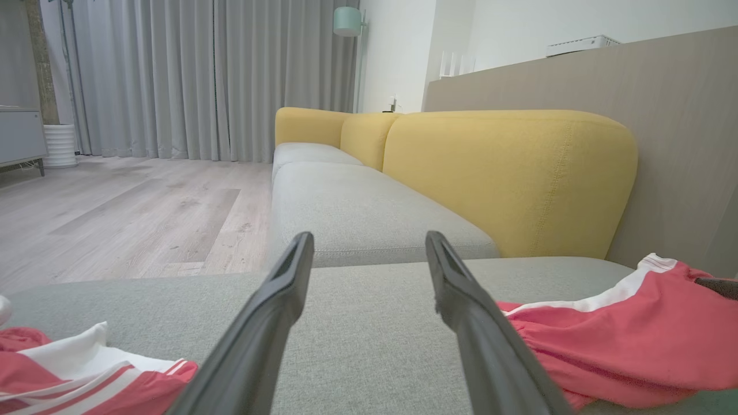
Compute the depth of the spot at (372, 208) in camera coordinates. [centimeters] Around 78.9 cm.
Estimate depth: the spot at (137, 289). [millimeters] Maybe 328 mm.
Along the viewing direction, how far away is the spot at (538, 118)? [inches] 28.6 in, roughly.
